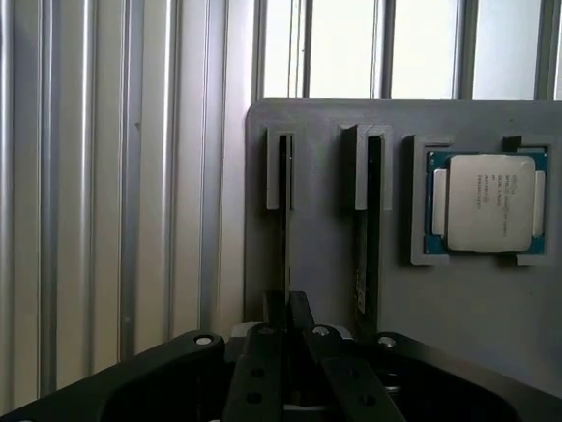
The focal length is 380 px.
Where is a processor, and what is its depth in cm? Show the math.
Pixel: (487, 201)
Edge pixels: (427, 202), (543, 203)
Size in the image = √((543 - 427)² + (203 - 202)²) = 116 px
Real size ≈ 5.1 cm
Distance from the camera = focal length · real size / size in the image = 380 · 5.1 / 116 = 16.7 cm
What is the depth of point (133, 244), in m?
0.188
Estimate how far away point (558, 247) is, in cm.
17.7
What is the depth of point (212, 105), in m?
0.185
